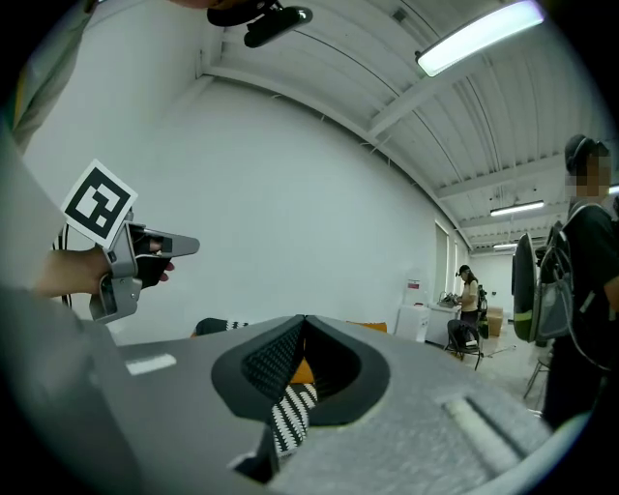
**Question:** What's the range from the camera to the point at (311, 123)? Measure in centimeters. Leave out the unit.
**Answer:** 122.4

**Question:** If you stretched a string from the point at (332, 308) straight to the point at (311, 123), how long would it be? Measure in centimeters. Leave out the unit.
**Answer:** 177.9

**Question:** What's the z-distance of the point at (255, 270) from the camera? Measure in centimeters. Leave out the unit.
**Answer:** 92.2

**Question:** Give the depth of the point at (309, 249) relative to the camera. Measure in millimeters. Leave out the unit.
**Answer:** 1099

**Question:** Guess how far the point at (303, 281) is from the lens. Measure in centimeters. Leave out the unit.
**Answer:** 105.6

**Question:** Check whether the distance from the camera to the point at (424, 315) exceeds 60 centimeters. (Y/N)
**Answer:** Y

